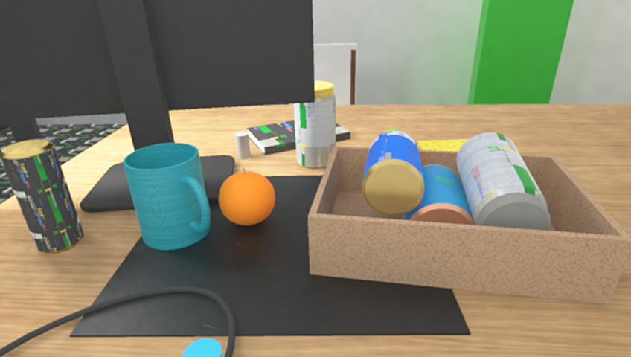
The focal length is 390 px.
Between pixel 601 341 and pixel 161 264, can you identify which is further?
pixel 161 264

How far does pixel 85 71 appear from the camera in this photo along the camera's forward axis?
0.559 meters

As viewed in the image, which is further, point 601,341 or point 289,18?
point 289,18

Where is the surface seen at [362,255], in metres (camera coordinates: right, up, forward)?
(0.050, -0.081, 0.413)

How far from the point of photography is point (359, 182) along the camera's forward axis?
59.1 centimetres

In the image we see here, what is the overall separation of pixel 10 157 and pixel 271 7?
1.213ft

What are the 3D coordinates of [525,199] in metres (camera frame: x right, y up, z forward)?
(0.200, -0.020, 0.373)

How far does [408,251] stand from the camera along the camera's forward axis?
401 millimetres

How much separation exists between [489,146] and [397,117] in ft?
1.658

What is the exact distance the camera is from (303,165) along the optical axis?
27.25 inches

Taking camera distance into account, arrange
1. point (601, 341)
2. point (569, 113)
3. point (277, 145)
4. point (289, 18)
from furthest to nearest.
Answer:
point (569, 113), point (277, 145), point (289, 18), point (601, 341)

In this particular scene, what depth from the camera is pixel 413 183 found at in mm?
411

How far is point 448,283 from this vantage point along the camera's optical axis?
410mm

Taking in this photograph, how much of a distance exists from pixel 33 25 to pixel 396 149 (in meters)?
0.507

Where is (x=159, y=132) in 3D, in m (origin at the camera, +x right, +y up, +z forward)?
(-0.232, 0.068, 0.584)

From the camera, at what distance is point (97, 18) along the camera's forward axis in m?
0.532

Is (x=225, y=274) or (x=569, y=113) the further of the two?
(x=569, y=113)

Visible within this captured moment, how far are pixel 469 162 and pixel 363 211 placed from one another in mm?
160

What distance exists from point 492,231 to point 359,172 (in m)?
0.241

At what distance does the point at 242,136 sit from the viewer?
72.0 centimetres

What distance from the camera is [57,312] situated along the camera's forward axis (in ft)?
1.304

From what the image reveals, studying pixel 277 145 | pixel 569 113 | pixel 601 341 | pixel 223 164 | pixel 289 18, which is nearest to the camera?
pixel 601 341

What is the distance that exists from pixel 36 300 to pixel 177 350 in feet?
0.603
